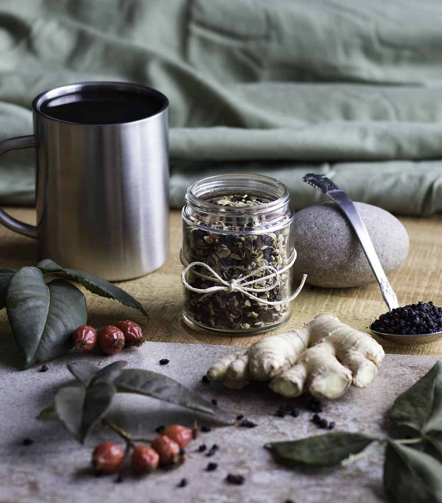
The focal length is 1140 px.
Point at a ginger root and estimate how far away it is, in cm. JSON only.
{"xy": [305, 361], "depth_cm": 64.4}
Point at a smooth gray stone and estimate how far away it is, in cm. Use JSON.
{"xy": [343, 245], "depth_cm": 75.8}
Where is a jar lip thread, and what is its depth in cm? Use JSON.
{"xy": [238, 180], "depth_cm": 73.5}
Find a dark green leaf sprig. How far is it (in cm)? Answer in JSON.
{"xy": [103, 391], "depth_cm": 60.1}
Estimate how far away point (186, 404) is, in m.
0.61
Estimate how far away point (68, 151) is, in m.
0.73
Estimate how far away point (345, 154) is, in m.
0.92
